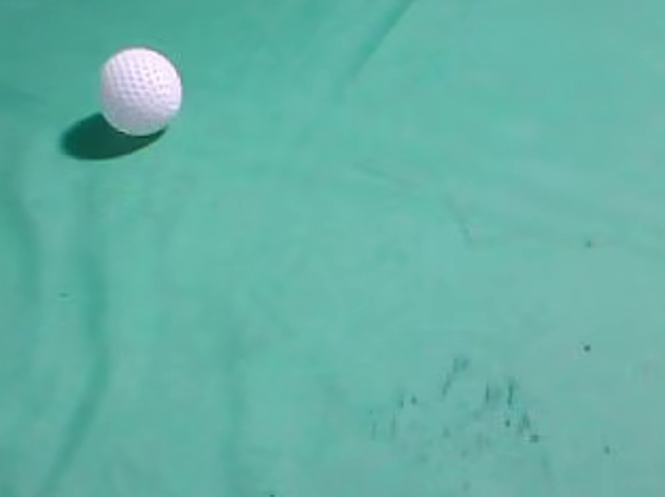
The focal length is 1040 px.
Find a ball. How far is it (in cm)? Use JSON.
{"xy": [143, 90], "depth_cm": 47.9}
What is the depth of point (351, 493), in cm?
34.1
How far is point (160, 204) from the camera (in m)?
0.47
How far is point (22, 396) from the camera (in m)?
0.40
